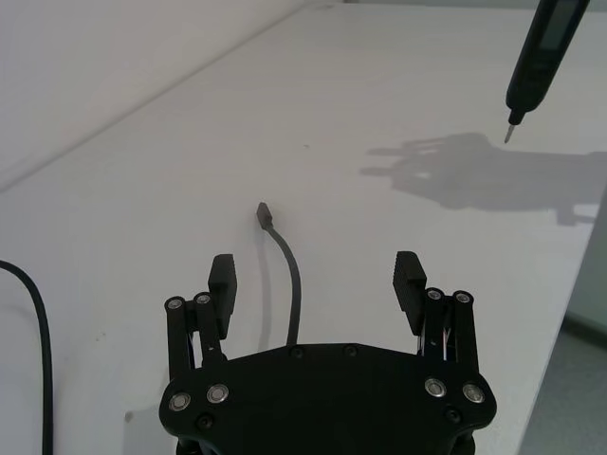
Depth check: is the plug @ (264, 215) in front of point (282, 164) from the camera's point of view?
yes
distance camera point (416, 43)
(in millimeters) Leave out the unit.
593
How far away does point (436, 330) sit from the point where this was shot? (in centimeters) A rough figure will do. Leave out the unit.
13
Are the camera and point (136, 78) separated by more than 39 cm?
yes
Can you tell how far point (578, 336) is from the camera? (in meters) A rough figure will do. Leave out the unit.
0.94
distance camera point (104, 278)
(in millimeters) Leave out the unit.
296
